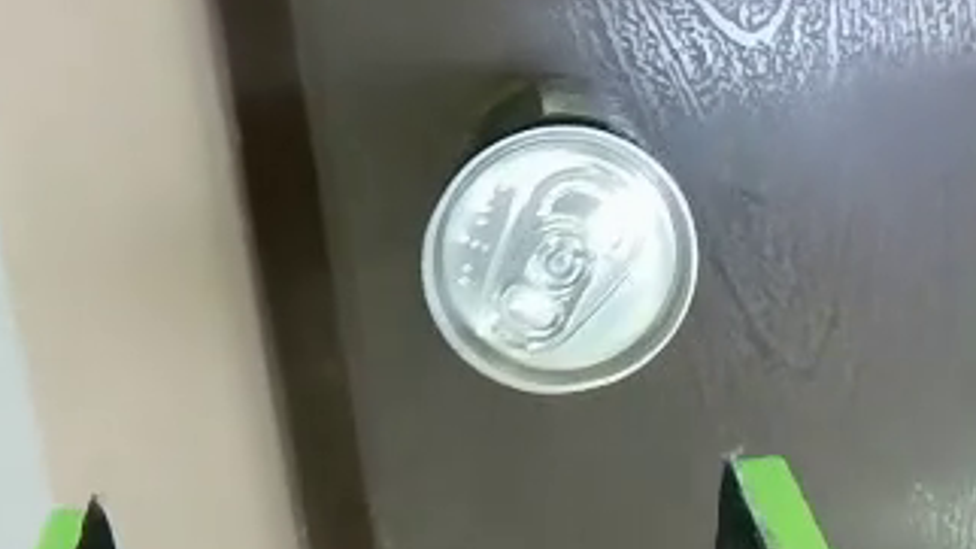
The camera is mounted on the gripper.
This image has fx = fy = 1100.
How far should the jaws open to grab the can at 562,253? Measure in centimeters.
~5 cm
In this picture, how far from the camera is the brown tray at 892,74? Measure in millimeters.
~296 mm
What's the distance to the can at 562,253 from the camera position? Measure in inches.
~8 in
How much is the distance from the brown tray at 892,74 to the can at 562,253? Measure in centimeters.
~16 cm
